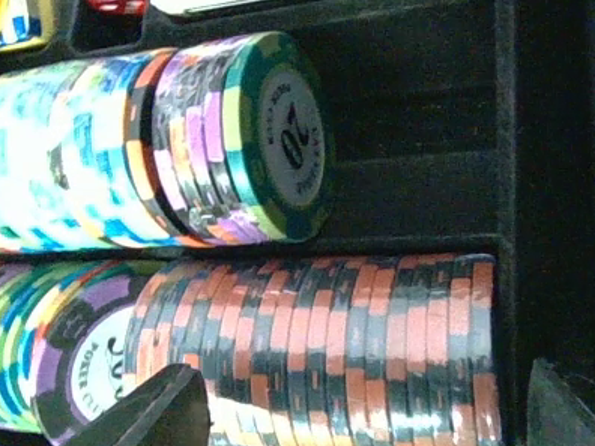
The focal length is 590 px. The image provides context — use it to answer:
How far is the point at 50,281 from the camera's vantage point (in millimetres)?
132

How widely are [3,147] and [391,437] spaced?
0.093m

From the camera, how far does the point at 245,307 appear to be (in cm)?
11.0

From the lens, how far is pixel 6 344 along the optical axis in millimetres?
130

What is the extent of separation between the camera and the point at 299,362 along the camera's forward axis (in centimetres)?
10.4

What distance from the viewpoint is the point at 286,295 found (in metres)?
0.110

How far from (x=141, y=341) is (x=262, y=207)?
0.116 ft

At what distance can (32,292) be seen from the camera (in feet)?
0.436

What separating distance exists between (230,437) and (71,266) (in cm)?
5.3

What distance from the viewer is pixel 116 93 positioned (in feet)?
0.372

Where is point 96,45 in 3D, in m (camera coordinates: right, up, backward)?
(-0.046, 0.041, -0.138)

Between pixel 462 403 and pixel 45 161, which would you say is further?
pixel 45 161

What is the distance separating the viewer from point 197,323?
0.111 m

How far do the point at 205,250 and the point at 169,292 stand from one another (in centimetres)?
1.3

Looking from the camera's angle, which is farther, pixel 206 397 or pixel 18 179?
pixel 18 179

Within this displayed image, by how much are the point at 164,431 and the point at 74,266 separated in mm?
61

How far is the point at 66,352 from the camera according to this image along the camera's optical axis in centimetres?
12.3

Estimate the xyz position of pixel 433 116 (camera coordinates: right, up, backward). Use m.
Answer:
(0.028, 0.022, -0.118)

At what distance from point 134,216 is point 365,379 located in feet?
0.171

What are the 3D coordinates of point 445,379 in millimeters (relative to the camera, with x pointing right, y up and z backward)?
(24, -25, -94)

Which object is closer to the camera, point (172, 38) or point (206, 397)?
point (206, 397)
